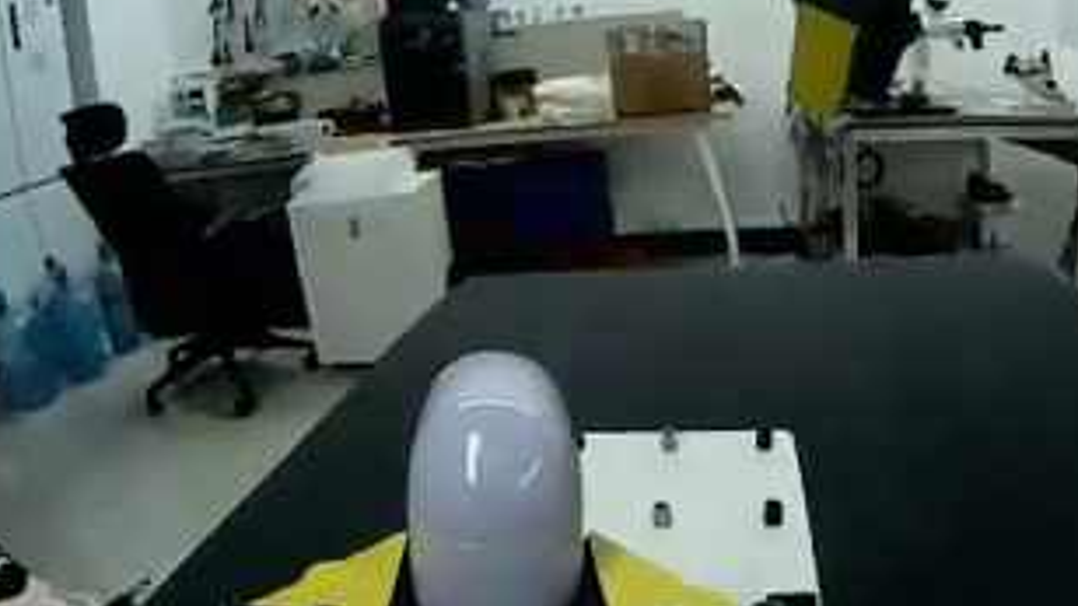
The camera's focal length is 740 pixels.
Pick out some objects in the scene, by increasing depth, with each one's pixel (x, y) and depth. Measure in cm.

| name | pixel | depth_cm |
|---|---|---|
| black office chair | [215, 288] | 231.3 |
| white cabinet | [369, 267] | 239.1 |
| cardboard box | [659, 68] | 248.3 |
| blue water bottle | [68, 324] | 262.2 |
| blue water bottle | [120, 324] | 294.3 |

